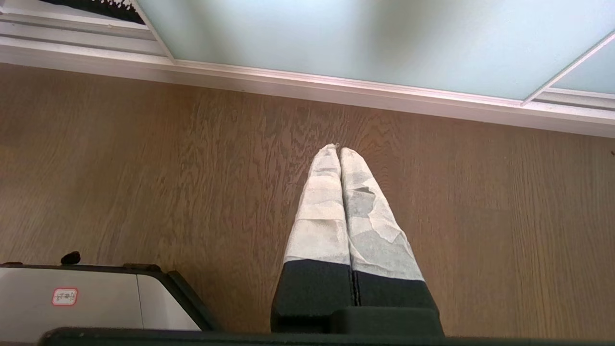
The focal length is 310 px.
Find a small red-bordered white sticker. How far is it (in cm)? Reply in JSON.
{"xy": [65, 293], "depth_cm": 42.2}
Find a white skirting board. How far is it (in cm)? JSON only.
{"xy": [22, 52], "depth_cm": 76.9}
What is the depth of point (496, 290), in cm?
68.2
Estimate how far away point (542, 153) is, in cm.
75.9
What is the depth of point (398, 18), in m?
0.526
